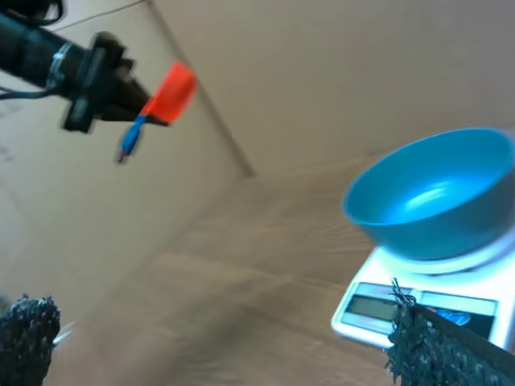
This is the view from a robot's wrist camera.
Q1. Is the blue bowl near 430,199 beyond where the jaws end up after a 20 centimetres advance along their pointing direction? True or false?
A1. true

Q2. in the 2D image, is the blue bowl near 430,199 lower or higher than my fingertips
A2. higher

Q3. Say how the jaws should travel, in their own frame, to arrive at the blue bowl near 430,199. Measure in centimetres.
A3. right by 23.9 centimetres, down by 11.0 centimetres, forward by 30.2 centimetres

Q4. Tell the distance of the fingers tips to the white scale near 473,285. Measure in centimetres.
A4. about 30.6 centimetres

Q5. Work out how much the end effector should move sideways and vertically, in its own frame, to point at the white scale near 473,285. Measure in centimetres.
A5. right by 21.5 centimetres, down by 13.1 centimetres

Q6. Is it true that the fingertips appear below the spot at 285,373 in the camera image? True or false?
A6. false

